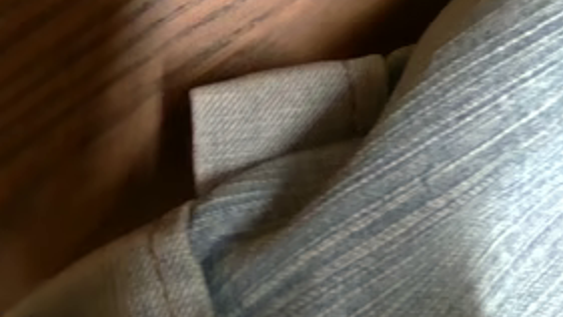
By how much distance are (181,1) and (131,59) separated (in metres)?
0.014

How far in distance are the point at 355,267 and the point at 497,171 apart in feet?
0.087

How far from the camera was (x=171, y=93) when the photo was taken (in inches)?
4.92

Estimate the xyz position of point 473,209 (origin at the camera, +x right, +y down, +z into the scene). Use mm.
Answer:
(29, 8, 100)

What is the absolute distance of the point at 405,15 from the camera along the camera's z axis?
0.130 metres

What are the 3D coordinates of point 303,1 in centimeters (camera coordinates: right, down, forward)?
(0.4, -3.0, 12.4)

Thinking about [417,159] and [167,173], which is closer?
[417,159]

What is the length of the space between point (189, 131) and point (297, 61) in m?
0.026

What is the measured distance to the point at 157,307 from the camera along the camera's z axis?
0.091m

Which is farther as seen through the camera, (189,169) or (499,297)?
(189,169)

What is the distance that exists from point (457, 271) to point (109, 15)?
0.074 meters

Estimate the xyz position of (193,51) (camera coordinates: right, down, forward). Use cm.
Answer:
(-1.7, -2.0, 12.3)

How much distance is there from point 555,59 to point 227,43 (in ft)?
0.190

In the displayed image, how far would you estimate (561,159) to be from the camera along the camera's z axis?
4.14 inches

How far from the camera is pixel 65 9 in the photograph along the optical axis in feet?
0.374

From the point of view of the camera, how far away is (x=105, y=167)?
0.418 feet

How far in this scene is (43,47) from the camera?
0.115 meters

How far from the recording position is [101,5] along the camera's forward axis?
11.5 cm

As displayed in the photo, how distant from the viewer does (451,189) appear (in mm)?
98

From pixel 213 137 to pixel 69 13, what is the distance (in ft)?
0.114
